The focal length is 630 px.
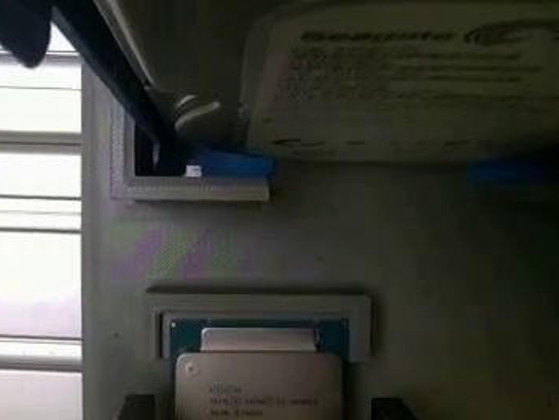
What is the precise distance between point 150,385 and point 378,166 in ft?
0.277

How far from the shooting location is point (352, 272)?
16.9 cm

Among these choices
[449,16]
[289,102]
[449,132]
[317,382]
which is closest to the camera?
[449,16]

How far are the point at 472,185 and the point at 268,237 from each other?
0.055 m

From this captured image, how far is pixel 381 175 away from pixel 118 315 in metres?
0.079

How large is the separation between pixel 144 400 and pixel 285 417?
1.43 inches

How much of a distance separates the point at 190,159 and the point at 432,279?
7.2 cm

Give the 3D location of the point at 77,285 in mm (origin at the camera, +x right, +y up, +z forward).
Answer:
(-56, -21, 169)

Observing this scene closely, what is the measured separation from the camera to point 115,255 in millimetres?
164

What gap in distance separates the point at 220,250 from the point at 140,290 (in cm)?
2.4

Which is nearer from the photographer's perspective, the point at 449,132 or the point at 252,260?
the point at 449,132

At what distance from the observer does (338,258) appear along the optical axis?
6.65 inches

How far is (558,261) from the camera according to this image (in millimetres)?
174

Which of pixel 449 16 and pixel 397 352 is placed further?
pixel 397 352

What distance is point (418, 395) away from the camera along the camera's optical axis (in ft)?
0.563

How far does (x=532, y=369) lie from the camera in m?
0.174

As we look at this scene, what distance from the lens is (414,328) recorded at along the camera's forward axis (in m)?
0.171

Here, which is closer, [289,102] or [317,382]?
[289,102]

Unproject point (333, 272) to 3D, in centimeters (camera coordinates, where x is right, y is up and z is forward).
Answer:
(1.4, -1.7, 16.9)

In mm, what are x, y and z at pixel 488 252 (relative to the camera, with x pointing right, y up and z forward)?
(55, -11, 172)

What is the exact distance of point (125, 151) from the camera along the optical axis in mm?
125

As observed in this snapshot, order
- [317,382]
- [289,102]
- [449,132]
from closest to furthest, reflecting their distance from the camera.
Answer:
[289,102] → [449,132] → [317,382]

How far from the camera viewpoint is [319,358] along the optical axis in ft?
0.515
